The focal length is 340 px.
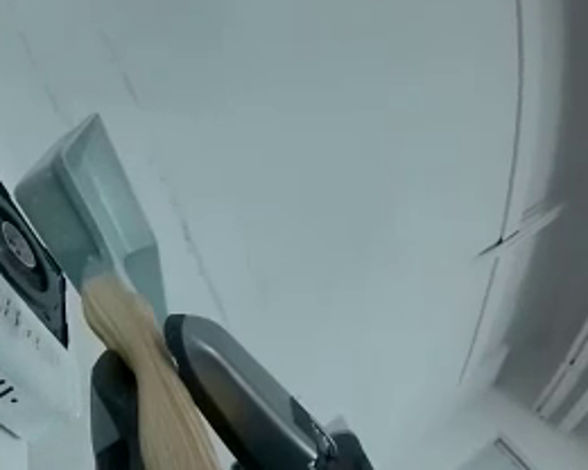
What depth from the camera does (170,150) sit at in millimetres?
554

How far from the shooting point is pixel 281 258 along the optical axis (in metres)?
0.751

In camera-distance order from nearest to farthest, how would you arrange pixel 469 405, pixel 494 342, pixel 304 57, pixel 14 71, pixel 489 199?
pixel 14 71
pixel 304 57
pixel 489 199
pixel 494 342
pixel 469 405

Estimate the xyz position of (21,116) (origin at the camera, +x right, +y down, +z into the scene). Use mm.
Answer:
(-371, -200, 409)

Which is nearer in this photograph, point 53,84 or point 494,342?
point 53,84

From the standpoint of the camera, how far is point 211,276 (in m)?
0.668

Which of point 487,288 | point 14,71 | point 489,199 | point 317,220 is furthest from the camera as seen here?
point 487,288

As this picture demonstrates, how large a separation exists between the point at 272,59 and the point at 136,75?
9.01 inches

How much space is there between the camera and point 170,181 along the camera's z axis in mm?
569

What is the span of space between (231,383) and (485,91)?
42.93 inches

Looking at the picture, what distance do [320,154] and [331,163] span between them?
1.46 inches

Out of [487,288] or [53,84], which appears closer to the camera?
[53,84]

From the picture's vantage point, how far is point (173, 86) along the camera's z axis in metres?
0.526

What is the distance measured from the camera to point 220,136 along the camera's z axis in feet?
1.950

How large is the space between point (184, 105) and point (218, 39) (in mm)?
119

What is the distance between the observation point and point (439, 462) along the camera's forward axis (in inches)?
68.36

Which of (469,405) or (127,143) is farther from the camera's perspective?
(469,405)

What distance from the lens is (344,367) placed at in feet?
3.431

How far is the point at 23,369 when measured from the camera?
0.218 meters

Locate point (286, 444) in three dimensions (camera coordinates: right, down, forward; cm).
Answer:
(0.0, 7.5, 10.9)

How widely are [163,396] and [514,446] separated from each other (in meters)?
2.508

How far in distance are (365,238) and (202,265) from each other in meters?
0.418

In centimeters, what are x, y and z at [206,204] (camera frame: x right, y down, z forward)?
(-15.3, -5.9, 61.8)
